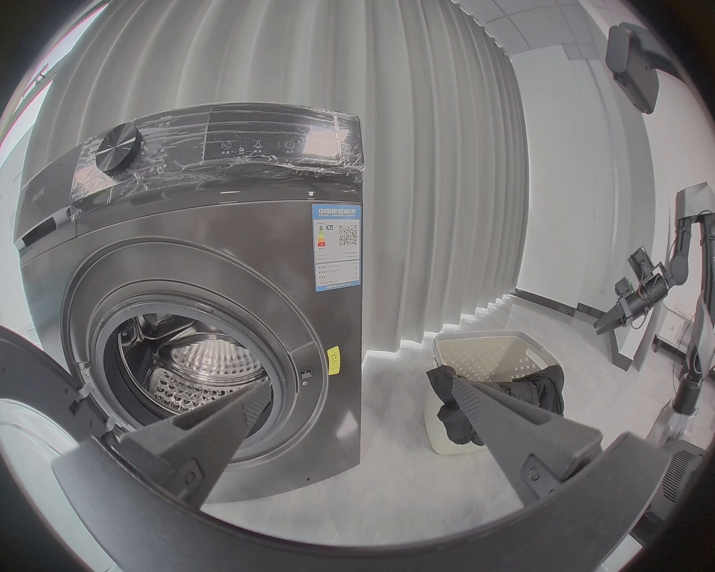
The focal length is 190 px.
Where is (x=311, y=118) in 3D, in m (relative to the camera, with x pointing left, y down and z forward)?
(0.053, -0.197, 0.181)

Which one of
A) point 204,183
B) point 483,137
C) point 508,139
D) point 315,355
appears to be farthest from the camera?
point 508,139

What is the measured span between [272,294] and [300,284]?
1.44 inches

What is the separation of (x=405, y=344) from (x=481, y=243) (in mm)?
867

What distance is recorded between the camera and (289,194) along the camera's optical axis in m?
0.196

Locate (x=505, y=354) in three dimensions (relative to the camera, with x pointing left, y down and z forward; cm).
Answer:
(-55.8, 26.0, 59.3)

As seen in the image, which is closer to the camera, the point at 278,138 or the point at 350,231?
the point at 278,138

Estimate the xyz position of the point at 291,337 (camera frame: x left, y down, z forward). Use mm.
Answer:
(90, 73, 256)

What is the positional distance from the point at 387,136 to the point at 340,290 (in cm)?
78.0

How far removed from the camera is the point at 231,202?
6.74 inches

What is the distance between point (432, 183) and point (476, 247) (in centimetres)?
64.2

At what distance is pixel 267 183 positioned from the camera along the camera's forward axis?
0.181 m

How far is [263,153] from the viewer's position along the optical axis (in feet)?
0.540

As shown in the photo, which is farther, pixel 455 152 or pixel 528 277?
pixel 528 277

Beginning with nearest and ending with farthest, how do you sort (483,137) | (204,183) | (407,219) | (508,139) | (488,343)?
(204,183) < (488,343) < (407,219) < (483,137) < (508,139)

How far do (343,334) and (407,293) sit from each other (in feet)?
2.494

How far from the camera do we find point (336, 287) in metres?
0.258

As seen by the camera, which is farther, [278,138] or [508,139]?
[508,139]

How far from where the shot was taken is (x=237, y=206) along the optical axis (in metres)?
0.175

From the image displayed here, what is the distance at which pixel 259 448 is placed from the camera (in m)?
0.284

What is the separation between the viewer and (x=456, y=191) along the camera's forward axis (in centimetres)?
91.0

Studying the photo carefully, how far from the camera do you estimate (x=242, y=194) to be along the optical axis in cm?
17.3

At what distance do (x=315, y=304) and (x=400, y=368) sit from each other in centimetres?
81.7
